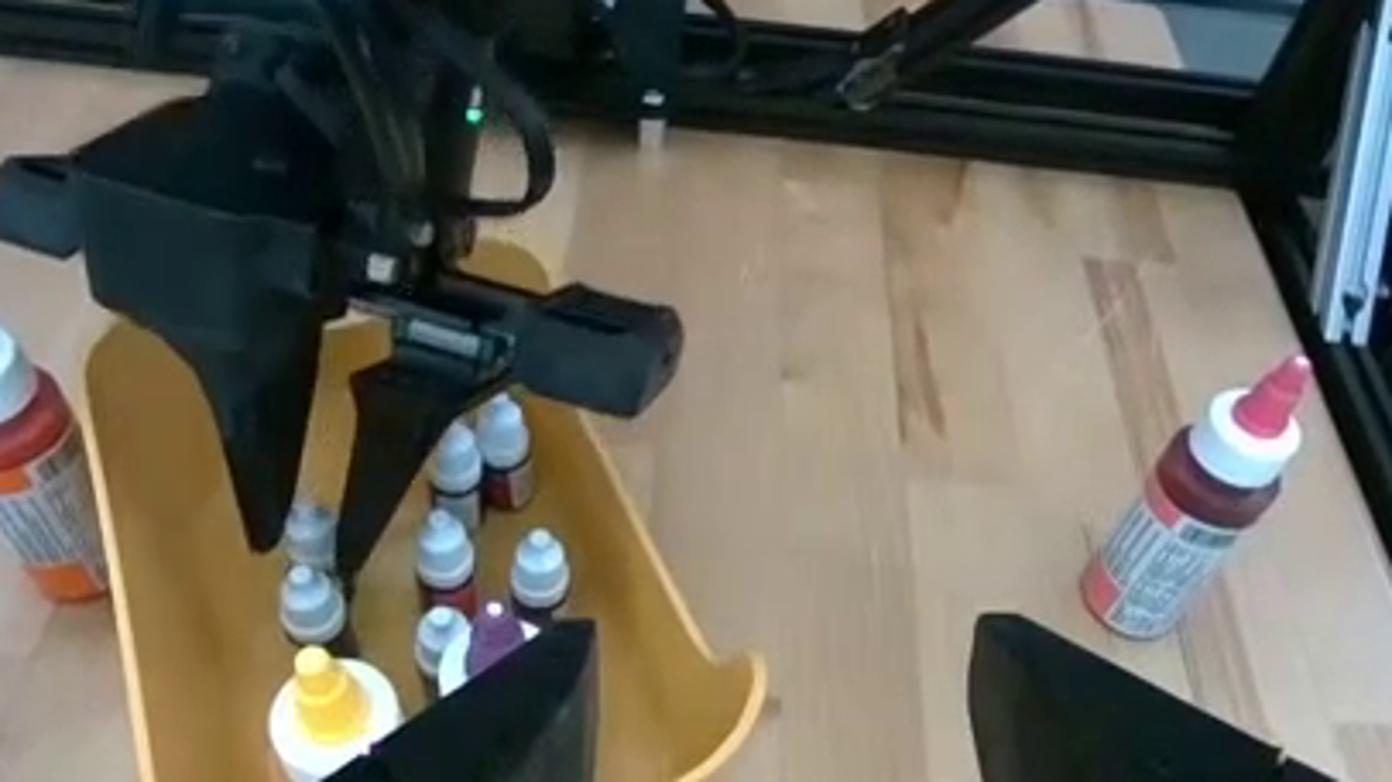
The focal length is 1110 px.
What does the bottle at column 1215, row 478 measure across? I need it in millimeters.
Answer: 33 mm
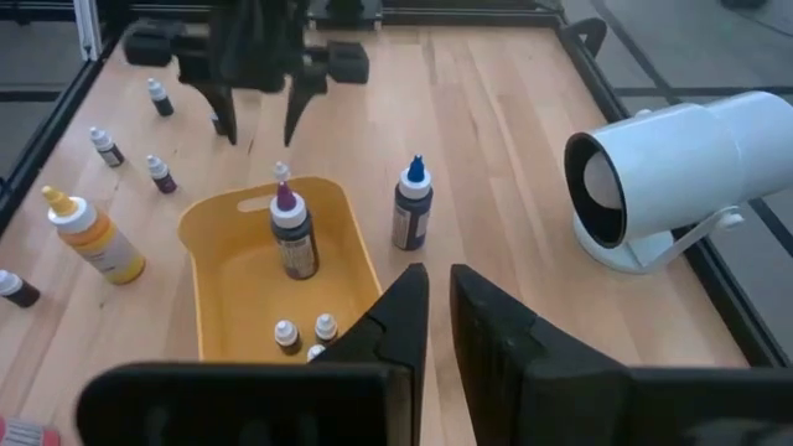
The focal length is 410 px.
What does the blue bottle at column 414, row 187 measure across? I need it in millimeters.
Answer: 31 mm
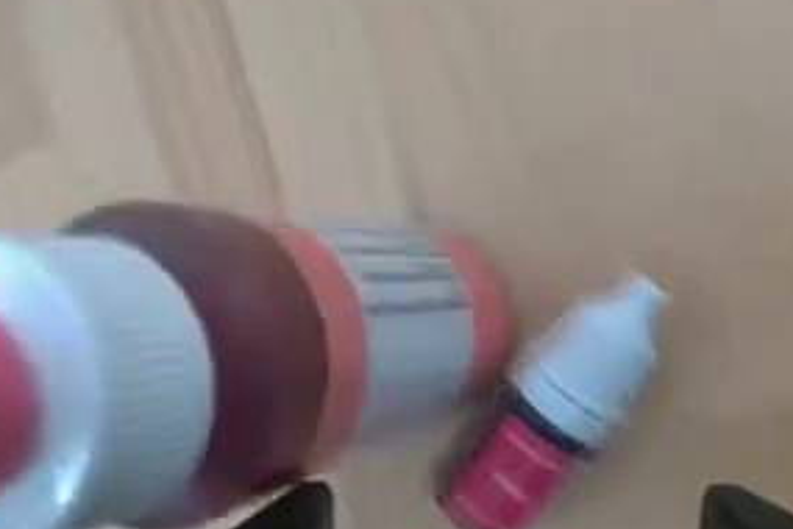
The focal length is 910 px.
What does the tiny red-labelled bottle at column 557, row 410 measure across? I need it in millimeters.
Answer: 17 mm
